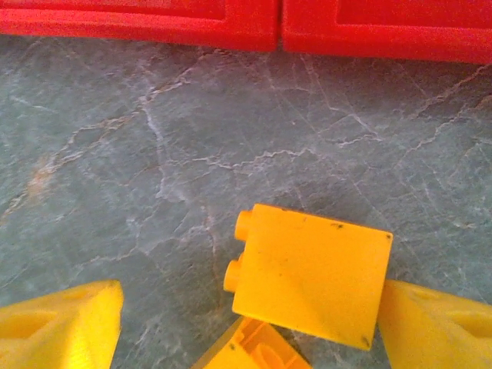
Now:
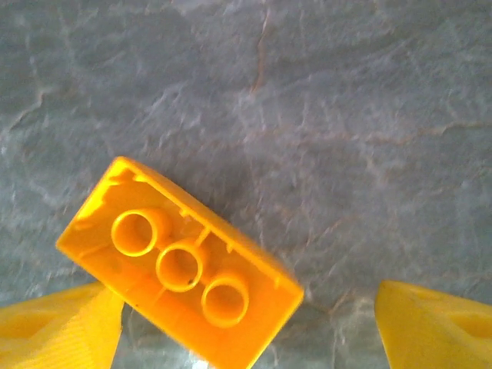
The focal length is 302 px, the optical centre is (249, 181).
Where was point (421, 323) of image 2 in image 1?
on the gripper
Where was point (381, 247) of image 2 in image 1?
out of view
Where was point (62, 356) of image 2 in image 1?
on the gripper
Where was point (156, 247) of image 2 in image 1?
out of view
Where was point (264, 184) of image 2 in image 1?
out of view
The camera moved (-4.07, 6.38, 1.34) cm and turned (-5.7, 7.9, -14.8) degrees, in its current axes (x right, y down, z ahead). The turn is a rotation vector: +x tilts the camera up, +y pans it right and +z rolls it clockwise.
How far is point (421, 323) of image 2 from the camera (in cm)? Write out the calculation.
Same point in image 1: it moves with the camera, so can't triangulate
Depth ≈ 7.0 cm
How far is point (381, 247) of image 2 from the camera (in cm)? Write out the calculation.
Same point in image 1: out of view, so can't triangulate
Depth ≈ 10.3 cm
